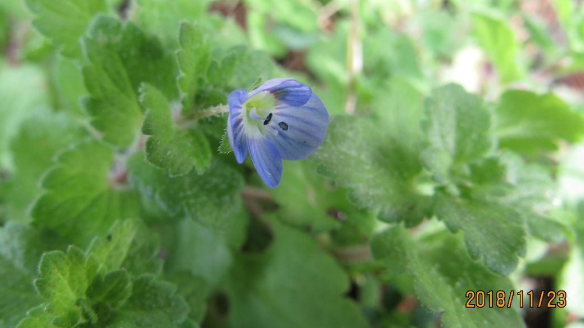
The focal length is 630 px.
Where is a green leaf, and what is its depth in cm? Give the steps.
Location: (121, 77)
Endpoints: (118, 145), (124, 23)
Size in pixels = sqrt((124 - 118)**2 + (145 - 23)**2) = 122 px
Real size ~ 1.3 cm
Distance from the camera = focal length * real size / size in pixels = 630 * 1.3 / 122 = 6.7 cm
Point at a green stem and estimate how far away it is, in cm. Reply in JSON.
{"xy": [203, 114], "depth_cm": 6.4}
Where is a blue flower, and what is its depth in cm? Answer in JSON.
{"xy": [275, 124], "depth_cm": 6.1}
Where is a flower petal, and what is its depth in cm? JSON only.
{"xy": [236, 124], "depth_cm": 5.7}
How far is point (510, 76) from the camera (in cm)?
9.5
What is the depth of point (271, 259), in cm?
8.7
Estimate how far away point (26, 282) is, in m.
0.068
